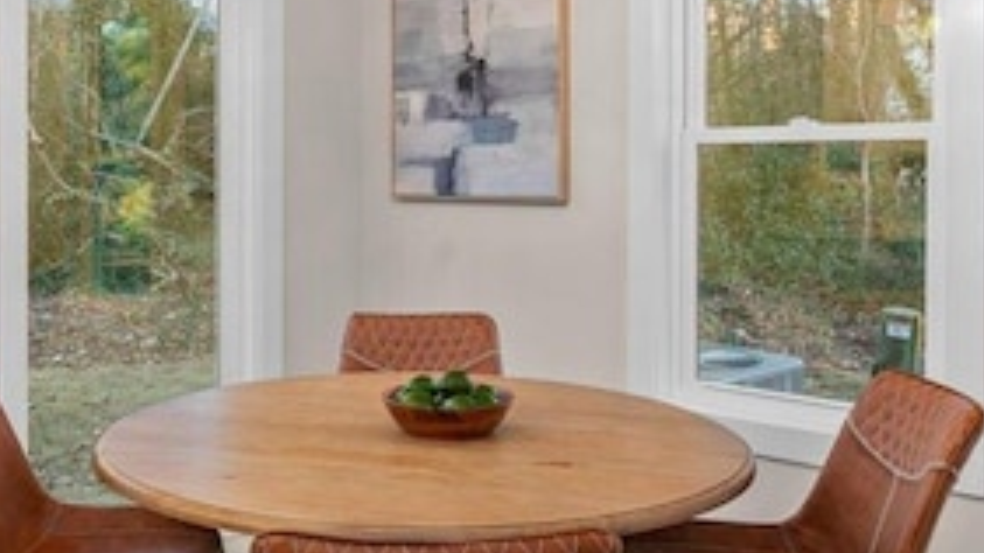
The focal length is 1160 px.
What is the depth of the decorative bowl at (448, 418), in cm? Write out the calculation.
Edges: (387, 411), (512, 404)
True span ≈ 23.3 cm
Span in pixels = √((512 − 387)² + (411 − 404)²) = 125 px
Depth = focal length × true span ÷ span in pixels = 1160 × 23.3 ÷ 125 = 216.2 cm
